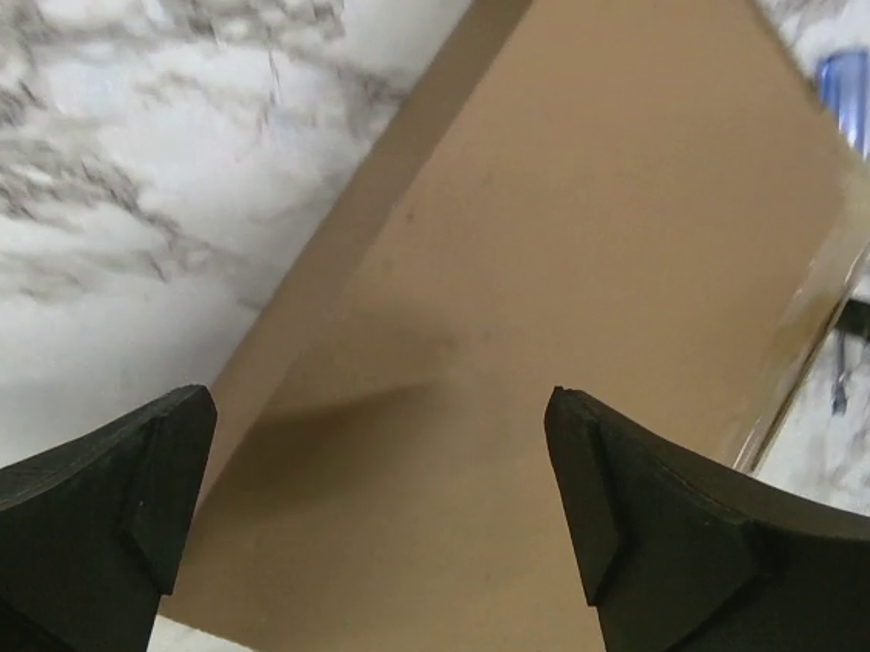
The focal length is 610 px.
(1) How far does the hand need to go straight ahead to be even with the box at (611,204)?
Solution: 7.0 cm
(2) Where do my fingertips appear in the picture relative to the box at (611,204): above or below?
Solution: Below
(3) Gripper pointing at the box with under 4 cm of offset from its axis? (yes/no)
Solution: No
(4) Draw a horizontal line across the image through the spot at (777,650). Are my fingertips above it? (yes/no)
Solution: Yes
